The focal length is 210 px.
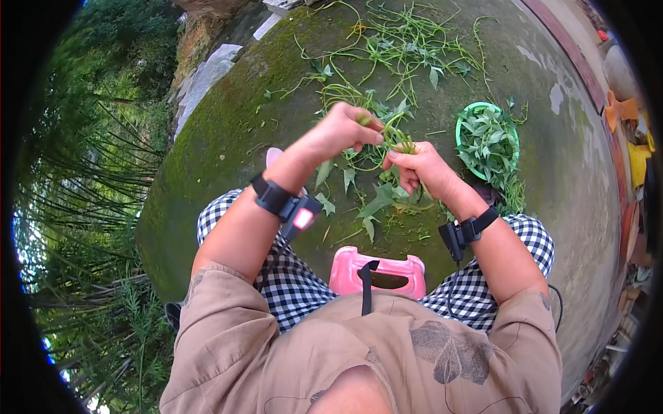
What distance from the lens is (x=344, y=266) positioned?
0.670 metres

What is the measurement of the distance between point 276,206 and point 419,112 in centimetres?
67.3

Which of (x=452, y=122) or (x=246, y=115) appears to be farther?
(x=246, y=115)

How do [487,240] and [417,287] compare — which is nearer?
[487,240]

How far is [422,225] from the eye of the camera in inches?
29.63

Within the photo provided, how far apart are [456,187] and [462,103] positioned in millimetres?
630

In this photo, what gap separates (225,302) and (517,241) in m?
0.403

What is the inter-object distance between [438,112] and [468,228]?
23.41 inches

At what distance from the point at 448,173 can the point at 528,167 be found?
775 mm

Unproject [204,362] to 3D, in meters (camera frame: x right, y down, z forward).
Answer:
(-0.121, 0.139, 0.124)

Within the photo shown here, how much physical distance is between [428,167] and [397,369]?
0.281 meters

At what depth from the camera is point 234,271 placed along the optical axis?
0.260 m

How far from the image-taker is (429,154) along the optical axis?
30.6 centimetres

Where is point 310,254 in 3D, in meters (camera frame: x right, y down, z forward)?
(-0.117, 0.184, 0.845)

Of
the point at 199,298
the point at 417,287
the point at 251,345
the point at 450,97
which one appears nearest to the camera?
the point at 251,345

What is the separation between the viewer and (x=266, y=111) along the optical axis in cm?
78.6

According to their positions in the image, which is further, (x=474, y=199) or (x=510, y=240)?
(x=474, y=199)

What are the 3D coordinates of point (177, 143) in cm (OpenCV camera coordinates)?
(-91.6, -37.0, 90.5)

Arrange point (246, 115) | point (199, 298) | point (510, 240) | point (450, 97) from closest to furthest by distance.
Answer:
point (199, 298) → point (510, 240) → point (450, 97) → point (246, 115)

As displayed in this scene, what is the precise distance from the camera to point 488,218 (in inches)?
10.62

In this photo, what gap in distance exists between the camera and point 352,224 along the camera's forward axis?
2.649 ft

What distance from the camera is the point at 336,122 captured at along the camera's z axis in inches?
10.80

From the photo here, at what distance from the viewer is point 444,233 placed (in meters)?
0.340
